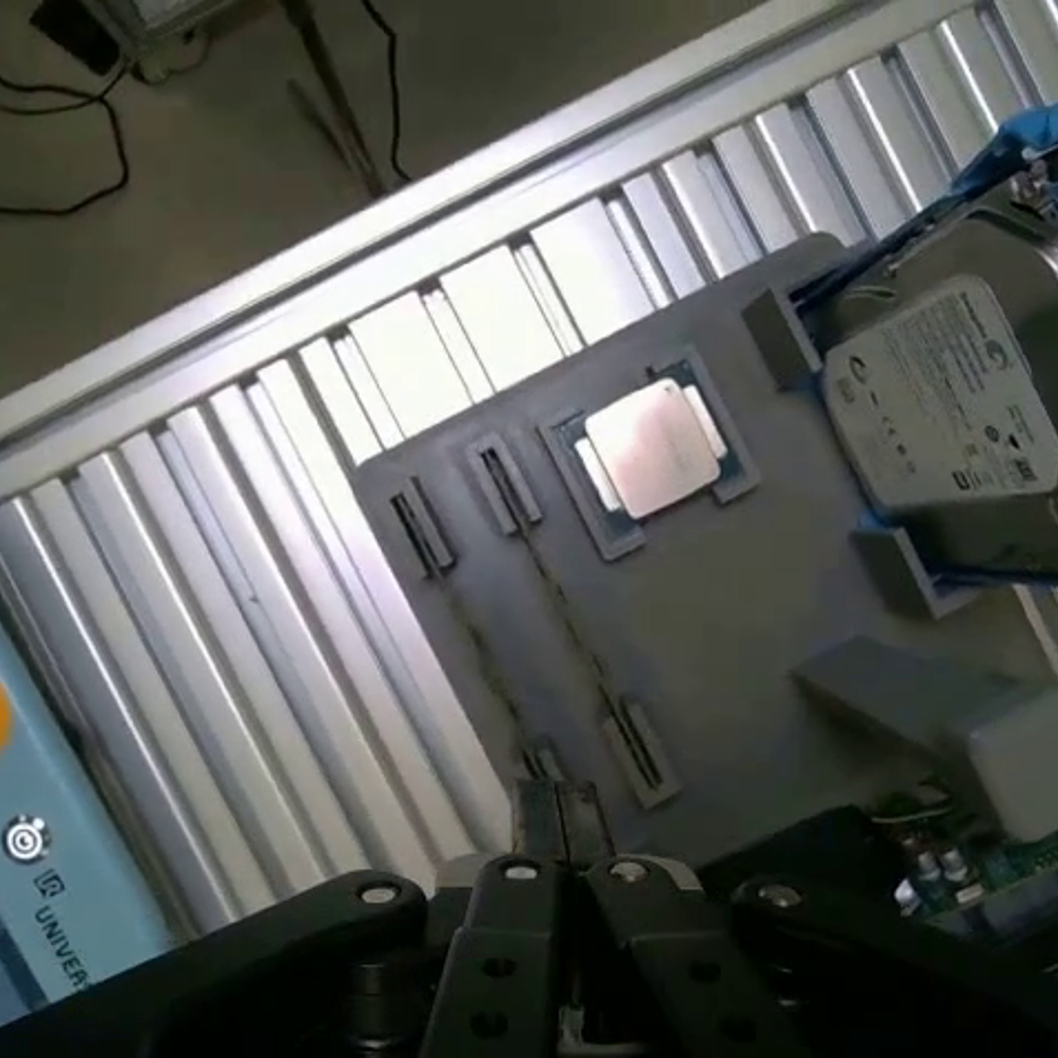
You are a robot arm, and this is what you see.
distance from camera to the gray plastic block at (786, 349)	303 mm.
